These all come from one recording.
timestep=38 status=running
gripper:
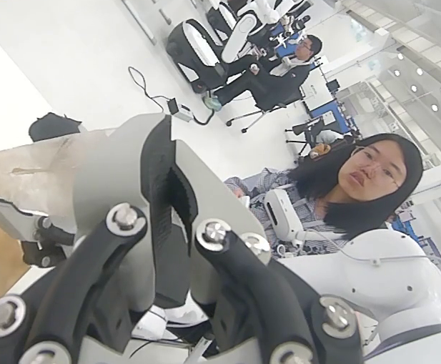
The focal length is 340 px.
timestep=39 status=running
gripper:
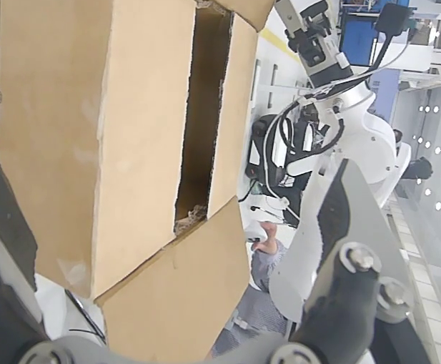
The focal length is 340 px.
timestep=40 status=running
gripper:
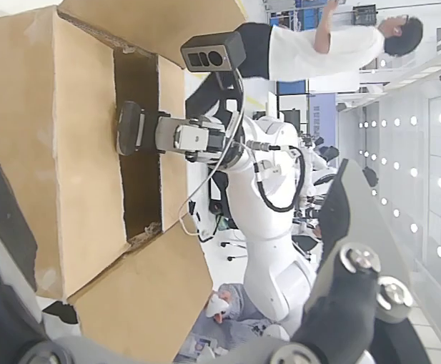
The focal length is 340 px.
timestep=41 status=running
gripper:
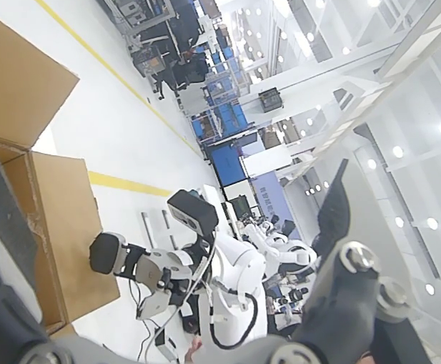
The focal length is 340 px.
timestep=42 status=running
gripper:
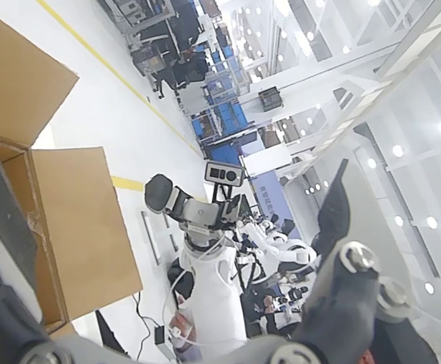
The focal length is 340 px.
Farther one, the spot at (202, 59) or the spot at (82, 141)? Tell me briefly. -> The spot at (202, 59) is further away.
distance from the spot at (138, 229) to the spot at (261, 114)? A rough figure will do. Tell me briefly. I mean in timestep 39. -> About 3.3 metres apart.
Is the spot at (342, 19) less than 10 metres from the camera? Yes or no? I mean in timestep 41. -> yes
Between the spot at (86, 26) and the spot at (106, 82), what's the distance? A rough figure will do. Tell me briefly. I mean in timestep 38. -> Estimated: 0.4 metres.
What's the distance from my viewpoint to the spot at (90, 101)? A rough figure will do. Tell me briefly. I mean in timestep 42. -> About 2.8 metres from the camera.
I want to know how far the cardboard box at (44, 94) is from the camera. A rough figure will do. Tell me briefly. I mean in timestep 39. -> Maybe 0.2 metres.
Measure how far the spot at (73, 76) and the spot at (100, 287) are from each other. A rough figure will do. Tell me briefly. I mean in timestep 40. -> approx 0.2 metres
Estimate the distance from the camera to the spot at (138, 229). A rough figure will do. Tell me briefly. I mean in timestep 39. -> Around 0.3 metres.
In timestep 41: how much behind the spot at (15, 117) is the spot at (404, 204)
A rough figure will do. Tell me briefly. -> Looks like 8.3 metres.
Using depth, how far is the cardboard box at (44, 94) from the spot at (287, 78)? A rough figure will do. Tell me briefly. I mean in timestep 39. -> They're about 4.3 metres apart.
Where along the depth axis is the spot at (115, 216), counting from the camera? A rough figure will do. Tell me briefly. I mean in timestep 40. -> Approximately 0.3 metres.
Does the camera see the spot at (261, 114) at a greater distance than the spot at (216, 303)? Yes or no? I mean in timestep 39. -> yes
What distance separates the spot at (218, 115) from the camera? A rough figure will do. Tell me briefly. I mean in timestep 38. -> Somewhere near 3.6 metres.
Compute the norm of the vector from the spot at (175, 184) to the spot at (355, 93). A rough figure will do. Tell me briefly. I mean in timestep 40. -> approx 8.8 metres
